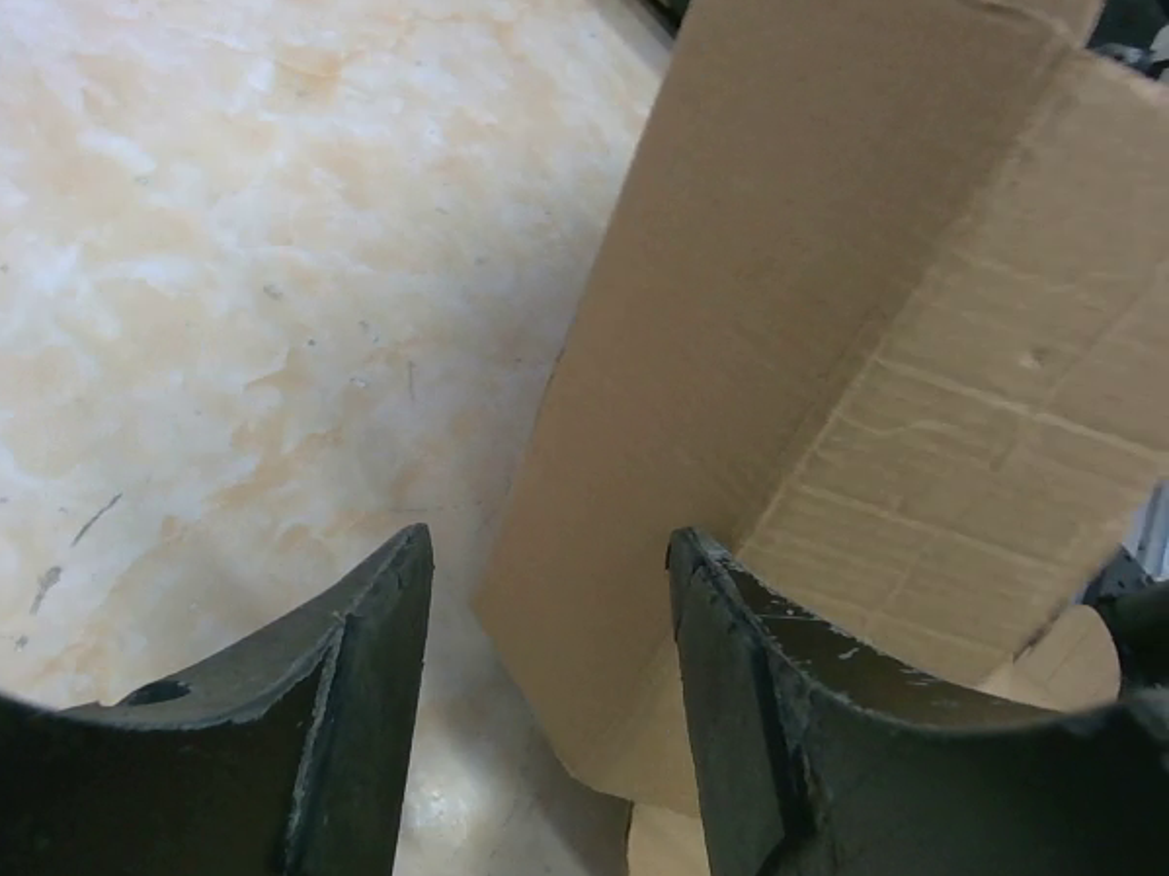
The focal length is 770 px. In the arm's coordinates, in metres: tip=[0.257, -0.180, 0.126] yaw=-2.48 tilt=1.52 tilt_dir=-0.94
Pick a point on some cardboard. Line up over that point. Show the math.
Cardboard: pixel (867, 350)
Spot straight below the gripper: (390, 713)
Offset right in the picture ≈ 0.029 m
Offset up in the picture ≈ 0.016 m
Picture right, in the arm's axes = (cos(yaw), sin(yaw)) = (cos(-2.48), sin(-2.48)) = (-0.789, -0.614)
Picture up, in the arm's axes = (-sin(yaw), cos(yaw)) = (0.614, -0.789)
Move = offset right × picture right + offset up × picture up = 0.029 × (-0.789, -0.614) + 0.016 × (0.614, -0.789) = (-0.013, -0.030) m
New position = tip + move = (0.257, -0.180) + (-0.013, -0.030) = (0.244, -0.210) m
Distance to move = √((-0.013)² + (-0.030)²) = 0.033 m
Lined up to begin with (within 0.02 m)? 0.033 ≥ 0.02, so no
